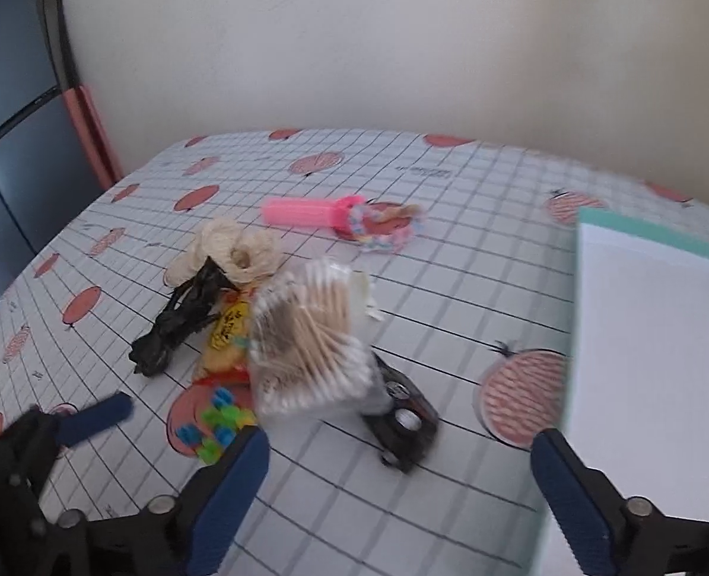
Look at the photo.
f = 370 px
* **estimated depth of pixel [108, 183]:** 134 cm
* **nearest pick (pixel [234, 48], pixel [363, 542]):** pixel [363, 542]
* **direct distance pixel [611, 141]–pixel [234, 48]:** 69 cm
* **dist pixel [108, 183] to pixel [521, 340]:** 176 cm
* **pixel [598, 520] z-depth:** 5 cm
